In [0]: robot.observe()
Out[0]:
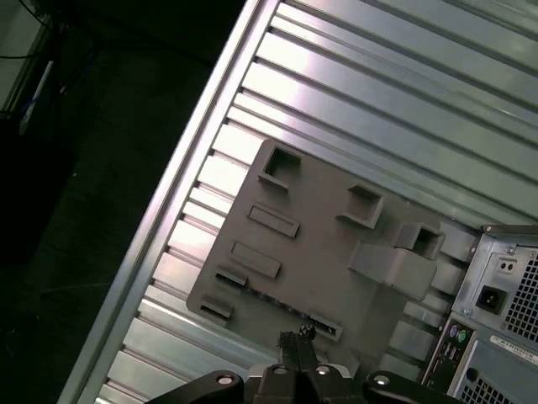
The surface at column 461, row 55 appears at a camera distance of 376 mm.
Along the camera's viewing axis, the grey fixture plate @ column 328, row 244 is 362 mm out.
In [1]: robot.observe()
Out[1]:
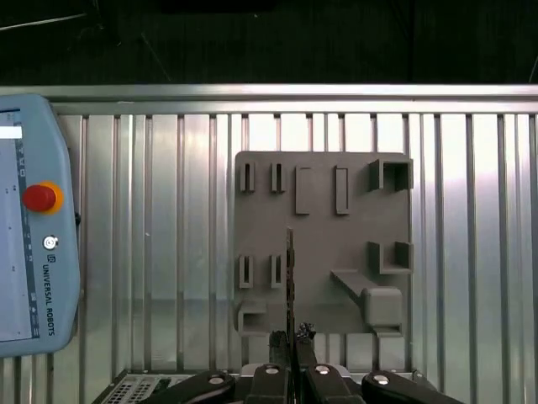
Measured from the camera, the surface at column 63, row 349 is 400 mm away.
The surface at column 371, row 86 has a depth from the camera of 408 mm.
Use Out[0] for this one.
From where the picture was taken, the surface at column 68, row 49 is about 1177 mm away.
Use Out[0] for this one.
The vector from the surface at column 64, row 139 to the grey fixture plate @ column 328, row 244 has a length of 1185 mm.
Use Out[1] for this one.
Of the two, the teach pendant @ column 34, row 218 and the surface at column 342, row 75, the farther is the surface at column 342, row 75.
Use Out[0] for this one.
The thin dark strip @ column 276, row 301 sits 355 mm from the camera.
